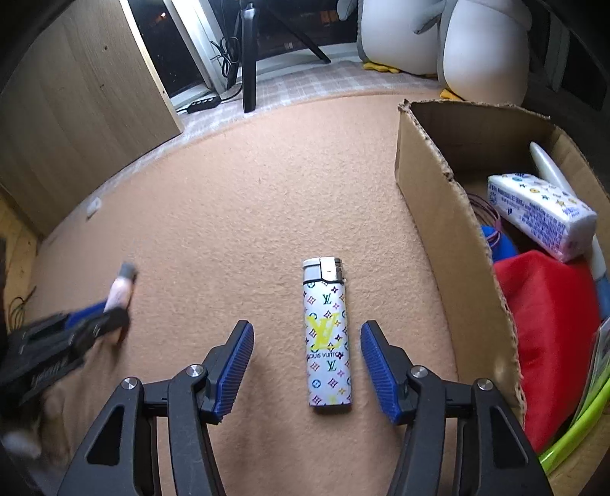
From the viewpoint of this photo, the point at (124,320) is 15.3cm away.
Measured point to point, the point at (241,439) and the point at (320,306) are 9.5cm apart.
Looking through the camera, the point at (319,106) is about 22.0cm away.
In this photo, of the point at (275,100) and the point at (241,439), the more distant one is the point at (275,100).
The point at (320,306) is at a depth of 12.3cm.
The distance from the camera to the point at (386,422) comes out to 10.0cm.
